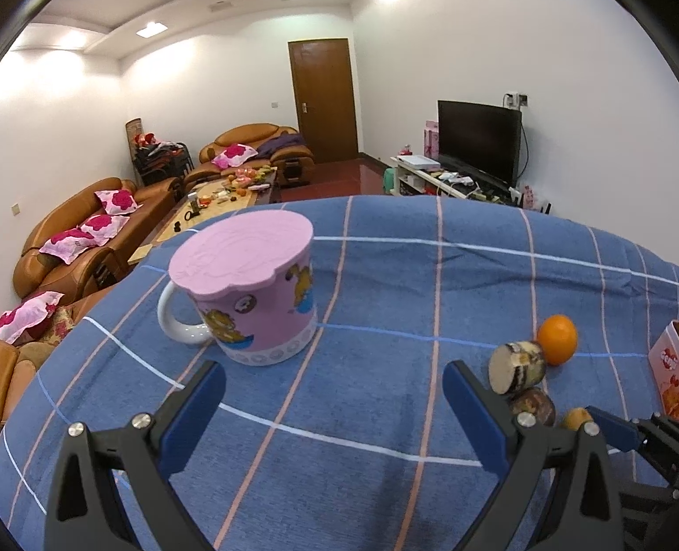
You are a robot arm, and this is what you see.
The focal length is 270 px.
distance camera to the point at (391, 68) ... 2.34 m
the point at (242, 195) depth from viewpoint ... 1.59 m
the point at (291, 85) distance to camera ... 3.24 m
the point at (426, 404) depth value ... 0.15 m
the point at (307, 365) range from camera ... 0.18 m
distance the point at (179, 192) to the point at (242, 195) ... 1.84 m
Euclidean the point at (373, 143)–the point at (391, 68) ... 1.28 m
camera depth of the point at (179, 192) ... 2.76 m
